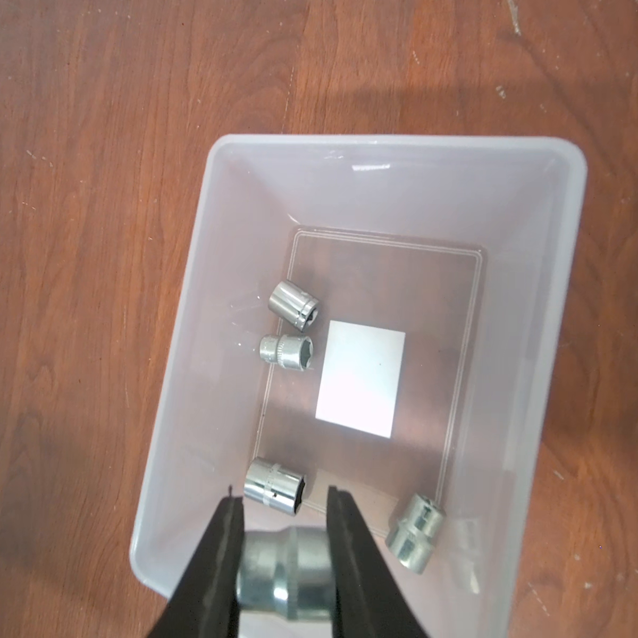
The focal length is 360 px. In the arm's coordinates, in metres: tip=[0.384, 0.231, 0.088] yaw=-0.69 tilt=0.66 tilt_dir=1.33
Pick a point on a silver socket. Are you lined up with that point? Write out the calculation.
Silver socket: at (285, 575)
Going straight down, the gripper lands at: (289, 517)
Offset right in the picture: about 0.007 m
Offset up in the picture: about -0.001 m
Picture right, in the arm's axes = (cos(yaw), sin(yaw)) = (cos(-0.69), sin(-0.69)) = (0.771, -0.637)
Picture up, in the arm's axes = (-sin(yaw), cos(yaw)) = (0.637, 0.771)
Move = offset right * picture right + offset up * picture up = 0.007 * (0.771, -0.637) + (-0.001) * (0.637, 0.771) = (0.005, -0.005) m
Goal = tip + move = (0.384, 0.231) + (0.005, -0.005) = (0.389, 0.226) m
Distance to move = sqrt(0.005^2 + (-0.005)^2) = 0.007 m
Lined up (within 0.02 m)? 0.007 < 0.02, so yes
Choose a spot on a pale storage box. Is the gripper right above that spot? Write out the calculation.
Pale storage box: at (561, 275)
Going straight down, the gripper lands at: (289, 517)
Offset right in the picture: about 0.067 m
Offset up in the picture: about 0.058 m
Picture right, in the arm's axes = (cos(yaw), sin(yaw)) = (cos(-0.69), sin(-0.69)) = (0.771, -0.637)
Picture up, in the arm's axes = (-sin(yaw), cos(yaw)) = (0.637, 0.771)
Move = offset right * picture right + offset up * picture up = 0.067 * (0.771, -0.637) + 0.058 * (0.637, 0.771) = (0.089, 0.002) m
Goal = tip + move = (0.384, 0.231) + (0.089, 0.002) = (0.473, 0.233) m
Distance to move = sqrt(0.089^2 + 0.002^2) = 0.089 m
Lined up (within 0.02 m)? 0.089 >= 0.02, so no
